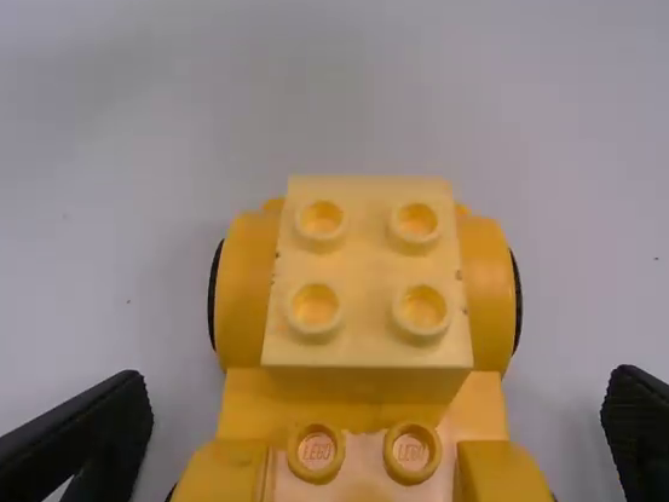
Which way in the onboard image, up or down, gets the tool pointing at the car at (363, 386)?
1: up 2: down
1
how much sideways and how much vertical for the gripper to target the pale yellow block at (368, 273)
1: 0.2 cm to the left; 3.0 cm down 2: 0.2 cm to the left; 3.0 cm up
2
